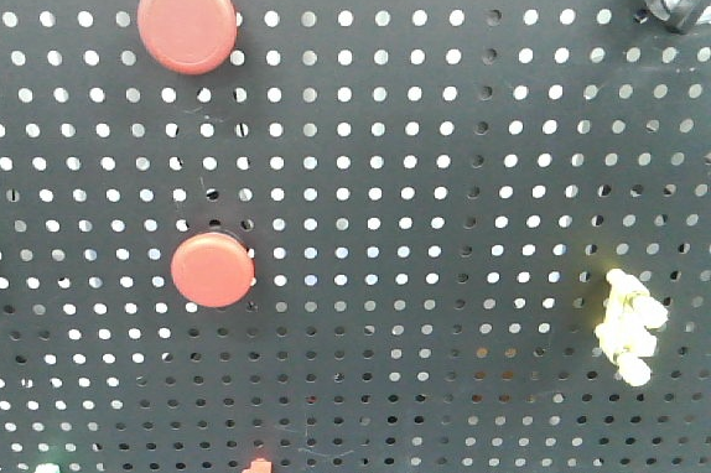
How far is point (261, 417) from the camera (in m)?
0.356
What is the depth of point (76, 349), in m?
0.333
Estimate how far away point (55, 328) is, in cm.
32.8
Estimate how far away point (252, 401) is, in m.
0.350
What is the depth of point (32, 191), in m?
0.294
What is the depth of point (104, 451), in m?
0.366
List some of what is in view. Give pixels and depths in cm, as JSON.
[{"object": "black perforated pegboard panel", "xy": [434, 187], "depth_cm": 29.4}, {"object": "yellow plastic valve handle", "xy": [626, 336], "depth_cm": 30.0}]
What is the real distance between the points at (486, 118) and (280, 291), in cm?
13.2
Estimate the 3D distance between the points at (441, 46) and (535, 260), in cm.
12.0
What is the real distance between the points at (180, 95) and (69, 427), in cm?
20.8
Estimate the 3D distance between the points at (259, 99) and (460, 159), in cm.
9.8
